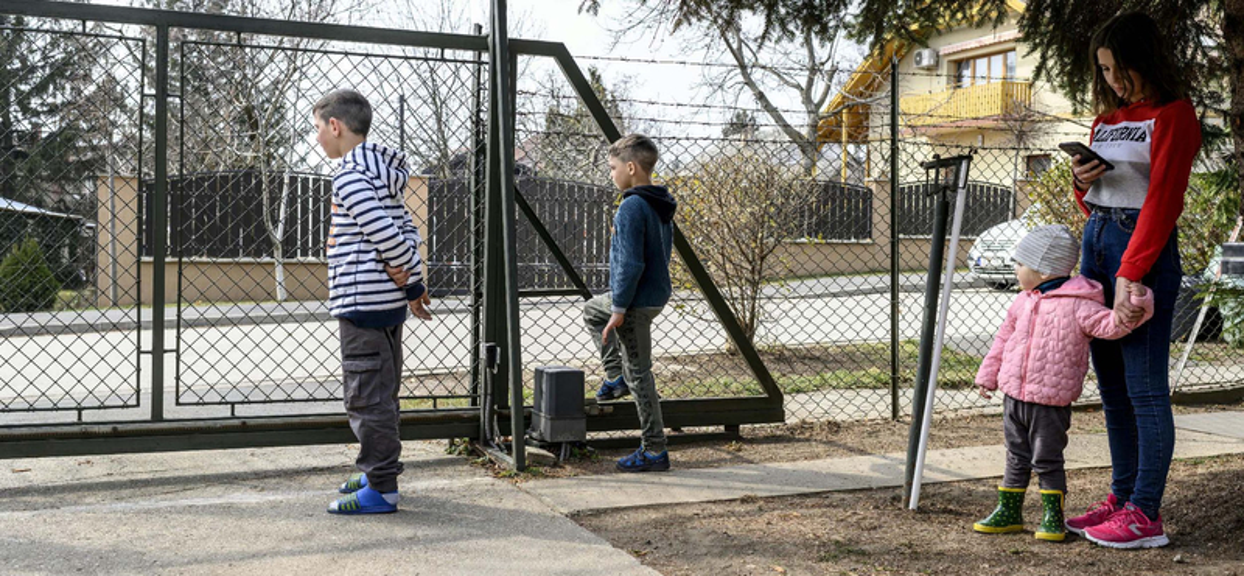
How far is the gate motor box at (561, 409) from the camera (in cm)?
483.2
